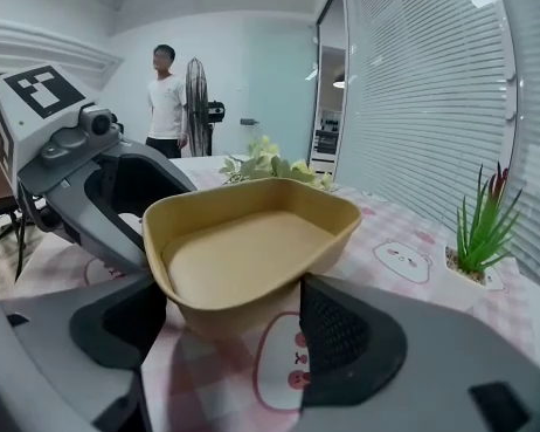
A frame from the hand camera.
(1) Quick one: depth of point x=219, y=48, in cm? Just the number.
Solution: 149.1
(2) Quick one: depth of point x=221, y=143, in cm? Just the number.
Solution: 205.3
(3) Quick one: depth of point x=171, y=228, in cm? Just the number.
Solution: 13.8
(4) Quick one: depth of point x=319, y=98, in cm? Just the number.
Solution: 186.5
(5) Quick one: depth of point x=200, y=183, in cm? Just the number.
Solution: 39.3
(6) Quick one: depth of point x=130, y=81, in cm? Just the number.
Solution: 152.9
